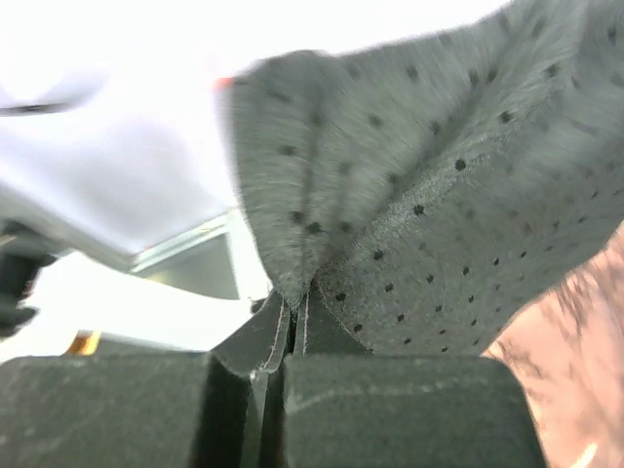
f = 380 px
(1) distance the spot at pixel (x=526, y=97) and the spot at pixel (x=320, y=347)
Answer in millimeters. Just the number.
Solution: 171
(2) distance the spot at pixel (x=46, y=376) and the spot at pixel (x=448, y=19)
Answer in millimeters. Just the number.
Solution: 595
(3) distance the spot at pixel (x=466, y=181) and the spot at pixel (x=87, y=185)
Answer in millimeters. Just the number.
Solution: 559
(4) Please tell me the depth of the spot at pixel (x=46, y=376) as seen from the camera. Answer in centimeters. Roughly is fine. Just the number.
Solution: 3
